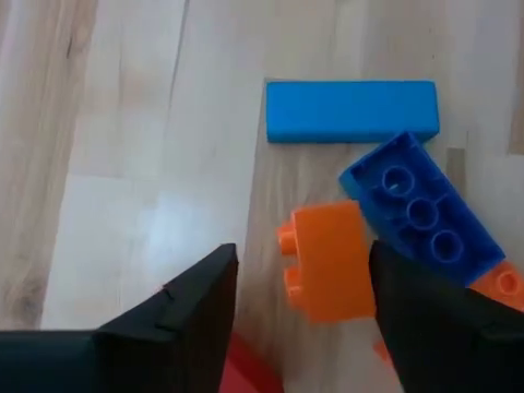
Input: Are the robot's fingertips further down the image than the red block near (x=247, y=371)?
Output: no
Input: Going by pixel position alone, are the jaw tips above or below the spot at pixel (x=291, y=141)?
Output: below
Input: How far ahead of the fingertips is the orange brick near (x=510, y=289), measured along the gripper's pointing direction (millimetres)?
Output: approx. 21 millimetres
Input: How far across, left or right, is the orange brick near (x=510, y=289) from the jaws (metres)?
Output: right by 0.085 metres
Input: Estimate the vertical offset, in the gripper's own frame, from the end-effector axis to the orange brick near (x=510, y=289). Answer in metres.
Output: down by 0.025 metres
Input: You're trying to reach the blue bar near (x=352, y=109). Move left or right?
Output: right
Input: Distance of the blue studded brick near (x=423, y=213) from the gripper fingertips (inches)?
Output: approx. 2.5 inches
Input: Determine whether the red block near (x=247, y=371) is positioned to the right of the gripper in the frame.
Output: no
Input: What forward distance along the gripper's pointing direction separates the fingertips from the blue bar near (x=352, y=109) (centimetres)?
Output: approx. 6.0 centimetres
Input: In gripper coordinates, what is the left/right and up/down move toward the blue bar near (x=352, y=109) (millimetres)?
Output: right by 26 millimetres and up by 40 millimetres
